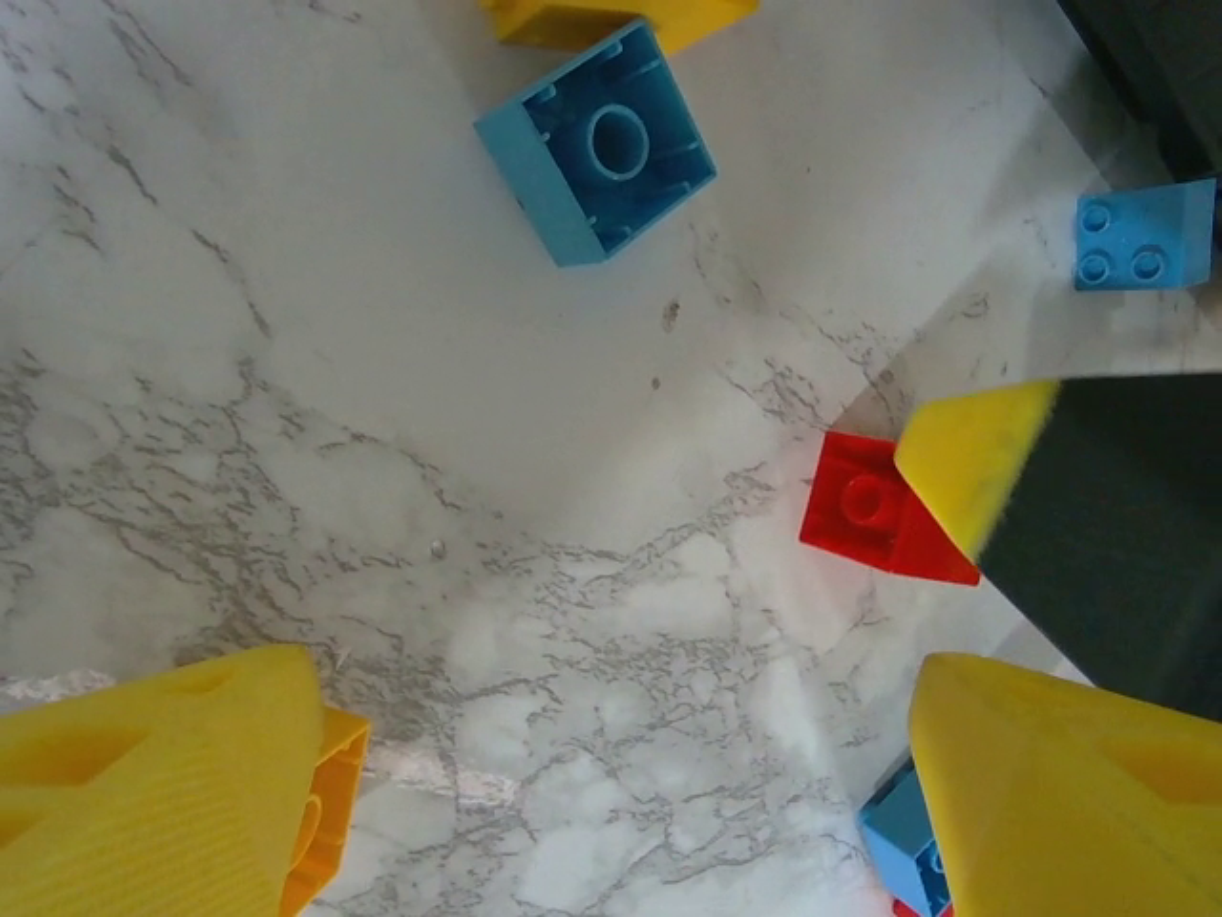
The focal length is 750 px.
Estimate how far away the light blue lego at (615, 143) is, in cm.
13.9
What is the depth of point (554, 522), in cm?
16.5
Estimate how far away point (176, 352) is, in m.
0.123
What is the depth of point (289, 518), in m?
0.136
